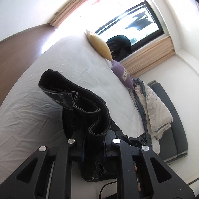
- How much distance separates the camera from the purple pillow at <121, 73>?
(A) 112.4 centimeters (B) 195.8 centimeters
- (A)
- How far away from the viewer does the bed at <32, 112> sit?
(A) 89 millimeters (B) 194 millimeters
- (B)
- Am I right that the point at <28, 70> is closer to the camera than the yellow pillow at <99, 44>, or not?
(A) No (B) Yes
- (B)
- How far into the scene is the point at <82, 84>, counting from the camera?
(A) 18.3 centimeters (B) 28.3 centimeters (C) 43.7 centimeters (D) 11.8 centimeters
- (C)
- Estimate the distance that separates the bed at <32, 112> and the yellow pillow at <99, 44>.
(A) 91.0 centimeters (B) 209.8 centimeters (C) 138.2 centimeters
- (A)
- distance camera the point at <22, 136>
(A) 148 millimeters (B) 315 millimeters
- (A)
